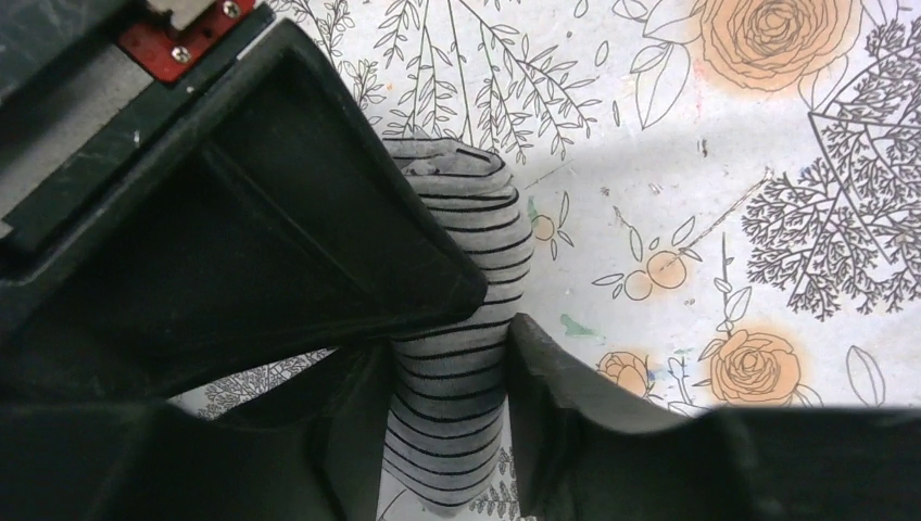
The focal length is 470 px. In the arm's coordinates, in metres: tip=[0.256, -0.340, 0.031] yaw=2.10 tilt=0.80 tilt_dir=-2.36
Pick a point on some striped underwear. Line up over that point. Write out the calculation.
Striped underwear: pixel (449, 395)
Spot straight below the gripper: (456, 324)
Offset right in the picture ~ 0.005 m
Offset up in the picture ~ -0.012 m
Picture right, in the arm's axes = (cos(yaw), sin(yaw)) = (cos(2.10), sin(2.10)) = (-0.505, 0.863)
Picture up, in the arm's axes = (-sin(yaw), cos(yaw)) = (-0.863, -0.505)
Move = offset right * picture right + offset up * picture up = 0.005 * (-0.505, 0.863) + (-0.012) * (-0.863, -0.505) = (0.008, 0.010) m
New position = tip + move = (0.256, -0.340) + (0.008, 0.010) = (0.264, -0.330) m
Distance to move = sqrt(0.008**2 + 0.010**2) = 0.013 m
Lined up to begin with (within 0.02 m)? 0.013 < 0.02, so yes
